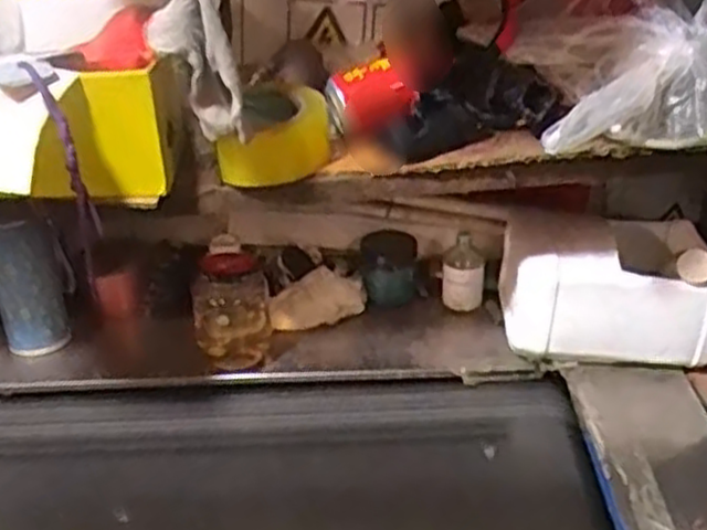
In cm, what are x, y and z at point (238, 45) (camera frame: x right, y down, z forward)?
(-14.0, -26.6, 106.0)

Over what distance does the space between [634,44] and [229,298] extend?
494mm

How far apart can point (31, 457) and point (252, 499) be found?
0.262 metres

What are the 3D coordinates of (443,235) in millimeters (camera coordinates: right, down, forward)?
(119, -39, 1144)

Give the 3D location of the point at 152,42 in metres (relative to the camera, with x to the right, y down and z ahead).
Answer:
(-0.164, -0.183, 0.720)

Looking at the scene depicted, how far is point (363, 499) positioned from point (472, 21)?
50.3 centimetres

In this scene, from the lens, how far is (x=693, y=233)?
107.0cm

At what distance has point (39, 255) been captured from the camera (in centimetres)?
104.3

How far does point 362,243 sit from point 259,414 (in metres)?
0.300

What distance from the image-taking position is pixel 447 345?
1040mm

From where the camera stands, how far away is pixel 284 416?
93.2 centimetres

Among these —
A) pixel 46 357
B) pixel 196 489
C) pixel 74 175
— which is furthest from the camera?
pixel 46 357

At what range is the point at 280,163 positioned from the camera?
85.8 centimetres

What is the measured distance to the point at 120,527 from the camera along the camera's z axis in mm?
825

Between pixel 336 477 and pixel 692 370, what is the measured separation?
42.6 cm

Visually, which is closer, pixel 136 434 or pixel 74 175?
pixel 74 175

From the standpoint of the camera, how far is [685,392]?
0.953 meters

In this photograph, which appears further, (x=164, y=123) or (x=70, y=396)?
(x=70, y=396)

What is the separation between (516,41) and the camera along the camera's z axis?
86.9 centimetres

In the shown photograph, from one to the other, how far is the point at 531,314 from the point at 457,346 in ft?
0.368

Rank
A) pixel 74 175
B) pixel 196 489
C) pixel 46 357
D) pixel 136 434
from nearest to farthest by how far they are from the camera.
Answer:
pixel 74 175, pixel 196 489, pixel 136 434, pixel 46 357

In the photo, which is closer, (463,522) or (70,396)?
(463,522)

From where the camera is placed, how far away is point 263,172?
855 millimetres
